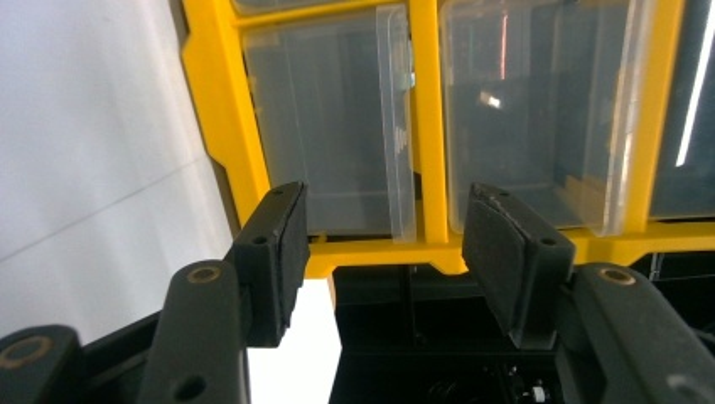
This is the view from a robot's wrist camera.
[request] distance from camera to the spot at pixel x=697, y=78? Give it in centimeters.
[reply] 15.5
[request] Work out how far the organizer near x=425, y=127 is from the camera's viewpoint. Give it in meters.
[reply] 0.175
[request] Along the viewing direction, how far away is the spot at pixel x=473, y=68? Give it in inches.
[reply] 6.6
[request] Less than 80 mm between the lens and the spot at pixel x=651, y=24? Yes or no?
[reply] no
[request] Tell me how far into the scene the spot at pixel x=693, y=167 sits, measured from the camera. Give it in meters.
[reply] 0.168
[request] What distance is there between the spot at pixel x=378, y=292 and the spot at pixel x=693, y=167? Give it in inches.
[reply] 47.4
